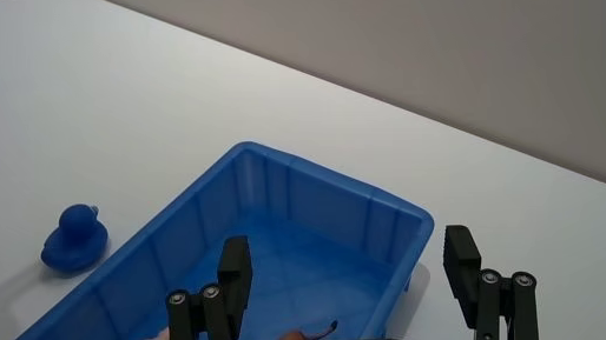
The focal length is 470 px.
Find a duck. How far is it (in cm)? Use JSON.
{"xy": [72, 238], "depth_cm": 36.4}
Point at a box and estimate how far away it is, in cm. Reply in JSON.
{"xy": [314, 198], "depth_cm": 38.8}
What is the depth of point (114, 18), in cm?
71.9
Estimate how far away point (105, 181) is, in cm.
46.2
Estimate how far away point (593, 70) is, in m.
0.434
